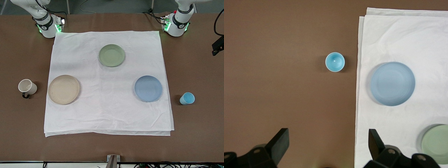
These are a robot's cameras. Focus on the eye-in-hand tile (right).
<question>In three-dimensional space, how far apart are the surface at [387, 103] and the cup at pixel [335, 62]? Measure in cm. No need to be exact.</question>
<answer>30 centimeters.</answer>
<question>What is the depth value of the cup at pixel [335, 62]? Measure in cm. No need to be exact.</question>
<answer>59 centimeters.</answer>
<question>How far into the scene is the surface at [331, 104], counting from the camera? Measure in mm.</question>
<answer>622 millimeters.</answer>
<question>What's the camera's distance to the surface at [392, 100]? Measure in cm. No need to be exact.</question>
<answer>60 centimeters.</answer>
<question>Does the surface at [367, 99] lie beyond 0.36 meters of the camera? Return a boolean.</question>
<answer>True</answer>
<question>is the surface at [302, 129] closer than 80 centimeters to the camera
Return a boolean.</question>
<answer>True</answer>
